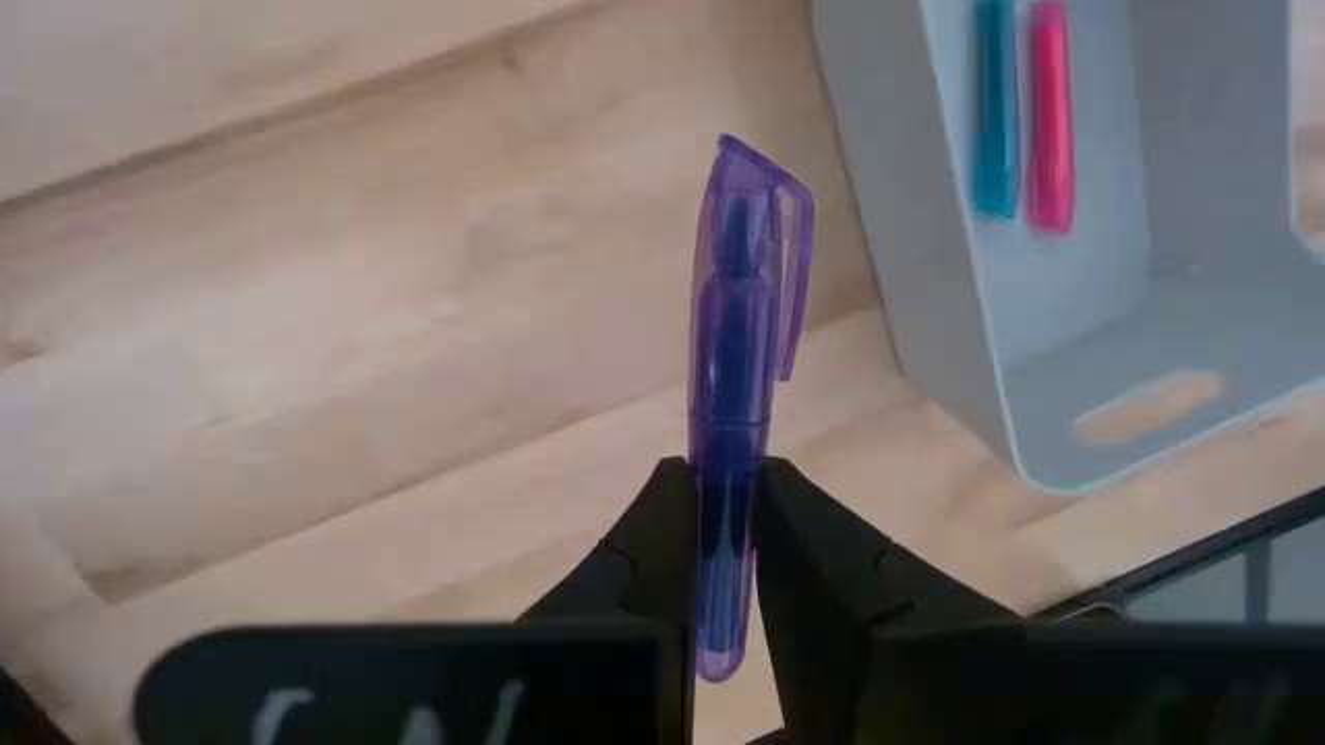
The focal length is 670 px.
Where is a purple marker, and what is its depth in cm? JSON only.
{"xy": [756, 241], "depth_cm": 8.9}
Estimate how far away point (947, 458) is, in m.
0.304
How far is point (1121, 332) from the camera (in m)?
0.288
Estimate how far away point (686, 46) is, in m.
0.229
